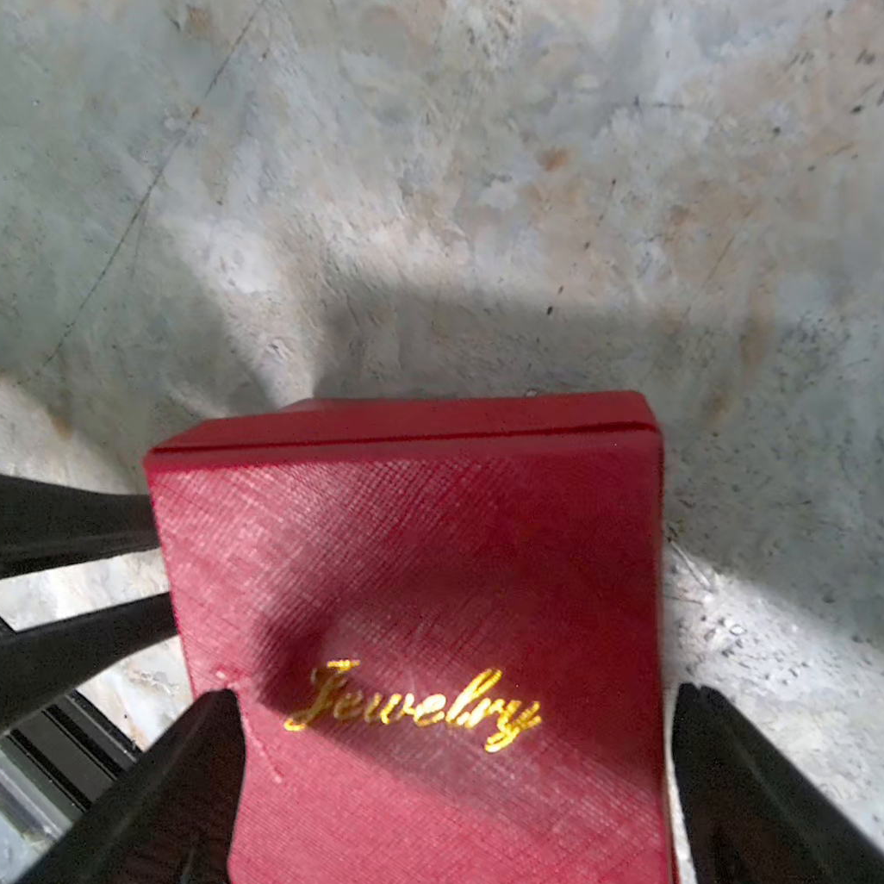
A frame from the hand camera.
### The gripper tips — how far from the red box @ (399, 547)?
3 centimetres

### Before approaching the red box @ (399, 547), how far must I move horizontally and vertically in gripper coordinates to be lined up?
1 centimetre to the left, 3 centimetres up

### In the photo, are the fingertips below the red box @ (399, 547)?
yes

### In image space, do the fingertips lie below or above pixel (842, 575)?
below

